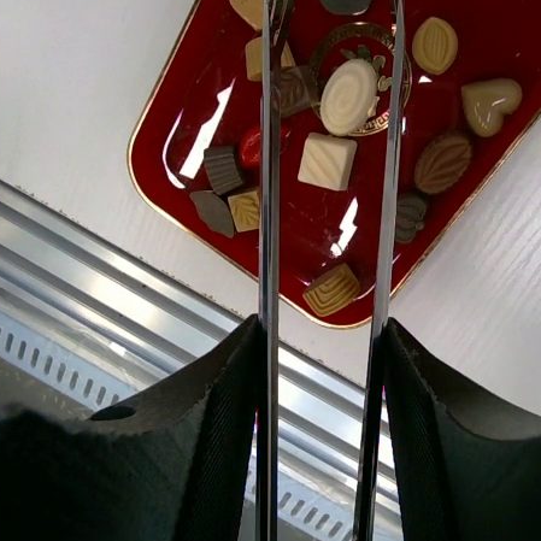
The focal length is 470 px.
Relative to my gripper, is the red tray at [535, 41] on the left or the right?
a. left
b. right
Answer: b
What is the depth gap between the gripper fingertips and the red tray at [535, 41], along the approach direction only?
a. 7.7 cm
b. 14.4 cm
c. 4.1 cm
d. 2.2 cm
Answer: b
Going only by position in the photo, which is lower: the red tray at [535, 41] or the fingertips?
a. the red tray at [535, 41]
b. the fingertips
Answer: b
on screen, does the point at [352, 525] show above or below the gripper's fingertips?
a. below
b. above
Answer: a
